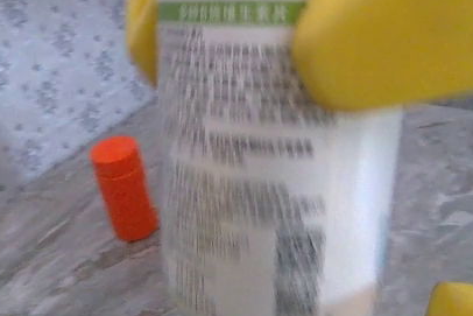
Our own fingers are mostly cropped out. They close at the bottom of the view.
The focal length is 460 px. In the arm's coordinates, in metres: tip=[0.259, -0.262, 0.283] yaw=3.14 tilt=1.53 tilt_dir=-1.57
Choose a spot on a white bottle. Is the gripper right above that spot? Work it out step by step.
White bottle: at (275, 206)
Where the gripper would land: (198, 309)
Gap right in the image ≈ 0.018 m
Gap up in the image ≈ 0.000 m
Image right, in the arm's axes = (cos(yaw), sin(yaw)) = (cos(3.14), sin(3.14)) = (-1.000, 0.002)
Image up, in the arm's axes = (-sin(yaw), cos(yaw)) = (-0.002, -1.000)
Move = gap right × image right + gap up × image up = 0.018 × (-1.000, 0.002) + 0.000 × (-0.002, -1.000) = (-0.018, 0.000) m
Goal = tip + move = (0.259, -0.262) + (-0.018, 0.000) = (0.241, -0.262) m
Distance to move = √((-0.018)² + 0.000²) = 0.018 m
Lined up (within 0.02 m)? 0.018 < 0.02, so yes
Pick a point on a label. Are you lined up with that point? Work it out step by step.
Label: at (245, 217)
Where the gripper would land: (198, 309)
Gap right in the image ≈ 0.012 m
Gap up in the image ≈ 0.001 m
Image right, in the arm's axes = (cos(yaw), sin(yaw)) = (cos(3.14), sin(3.14)) = (-1.000, 0.002)
Image up, in the arm's axes = (-sin(yaw), cos(yaw)) = (-0.002, -1.000)
Move = gap right × image right + gap up × image up = 0.012 × (-1.000, 0.002) + 0.001 × (-0.002, -1.000) = (-0.012, -0.001) m
Goal = tip + move = (0.259, -0.262) + (-0.012, -0.001) = (0.247, -0.263) m
Distance to move = √((-0.012)² + (-0.001)²) = 0.012 m
Lined up (within 0.02 m)? 0.012 < 0.02, so yes
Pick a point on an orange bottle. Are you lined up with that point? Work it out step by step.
Orange bottle: at (114, 156)
Where the gripper would land: (198, 309)
Gap right in the image ≈ -0.111 m
Gap up in the image ≈ 0.334 m
Image right, in the arm's axes = (cos(yaw), sin(yaw)) = (cos(3.14), sin(3.14)) = (-1.000, 0.002)
Image up, in the arm's axes = (-sin(yaw), cos(yaw)) = (-0.002, -1.000)
Move = gap right × image right + gap up × image up = -0.111 × (-1.000, 0.002) + 0.334 × (-0.002, -1.000) = (0.110, -0.334) m
Goal = tip + move = (0.259, -0.262) + (0.110, -0.334) = (0.369, -0.596) m
Distance to move = √(0.110² + (-0.334)²) = 0.352 m
Lined up (within 0.02 m)? 0.352 ≥ 0.02, so no
